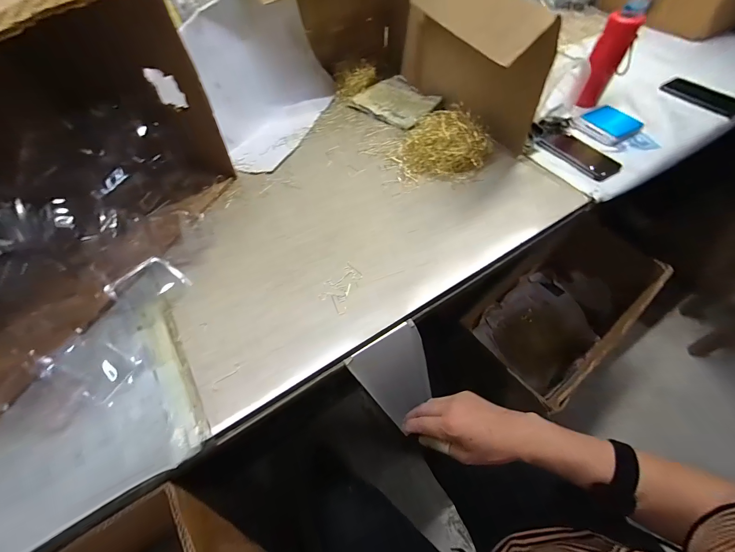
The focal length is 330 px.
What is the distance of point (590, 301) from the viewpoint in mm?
1152

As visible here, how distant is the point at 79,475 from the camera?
0.372 m

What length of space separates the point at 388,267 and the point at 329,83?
2.080ft

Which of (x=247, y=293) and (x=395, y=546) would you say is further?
(x=395, y=546)

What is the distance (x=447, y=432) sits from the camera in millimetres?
358

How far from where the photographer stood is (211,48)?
0.677m

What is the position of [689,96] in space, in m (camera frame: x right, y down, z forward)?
(0.901, -0.503, 0.911)

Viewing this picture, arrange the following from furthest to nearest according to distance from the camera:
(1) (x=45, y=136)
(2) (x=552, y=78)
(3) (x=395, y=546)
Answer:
(2) (x=552, y=78) > (3) (x=395, y=546) > (1) (x=45, y=136)

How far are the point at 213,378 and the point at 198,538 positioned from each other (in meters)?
0.173

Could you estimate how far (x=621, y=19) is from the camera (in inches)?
27.40

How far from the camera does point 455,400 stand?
394 mm

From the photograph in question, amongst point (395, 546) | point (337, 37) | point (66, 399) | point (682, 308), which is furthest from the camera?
point (682, 308)

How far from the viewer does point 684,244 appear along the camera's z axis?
1304mm

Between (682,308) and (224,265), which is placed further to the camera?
(682,308)

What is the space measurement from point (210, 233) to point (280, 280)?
0.159 meters

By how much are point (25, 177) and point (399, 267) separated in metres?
0.571

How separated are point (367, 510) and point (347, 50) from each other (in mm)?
1073

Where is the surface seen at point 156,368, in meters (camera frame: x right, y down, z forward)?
(-0.289, 0.126, 0.445)

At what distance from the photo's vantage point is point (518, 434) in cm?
35.8

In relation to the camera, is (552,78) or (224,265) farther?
(552,78)

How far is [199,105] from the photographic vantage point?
21.87 inches

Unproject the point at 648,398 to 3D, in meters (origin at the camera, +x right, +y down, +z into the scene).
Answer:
(0.996, 0.435, 1.153)

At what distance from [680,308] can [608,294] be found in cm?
65.6
